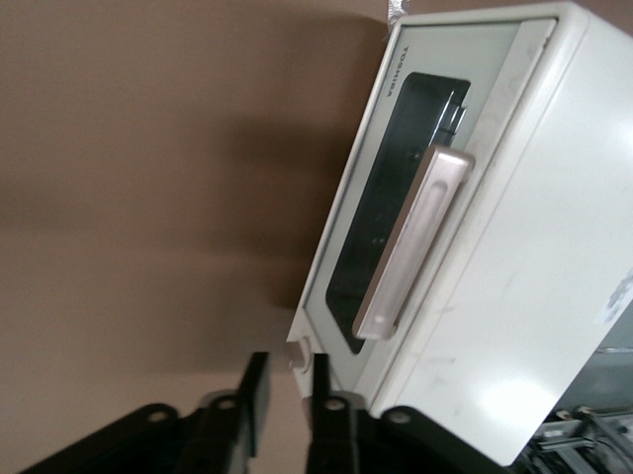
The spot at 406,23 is 4.4 cm above the table.
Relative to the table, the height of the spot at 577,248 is 20.8 cm.
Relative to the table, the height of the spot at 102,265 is 0.0 cm.
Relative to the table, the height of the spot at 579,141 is 20.7 cm.
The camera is 36.0 cm above the table.
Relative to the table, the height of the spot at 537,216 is 20.7 cm.
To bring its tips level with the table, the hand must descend 25.2 cm.
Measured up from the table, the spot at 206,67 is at 0.0 cm.
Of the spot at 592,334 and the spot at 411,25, the spot at 592,334 is higher.
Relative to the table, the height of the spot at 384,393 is 20.4 cm.
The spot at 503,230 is 20.7 cm above the table.
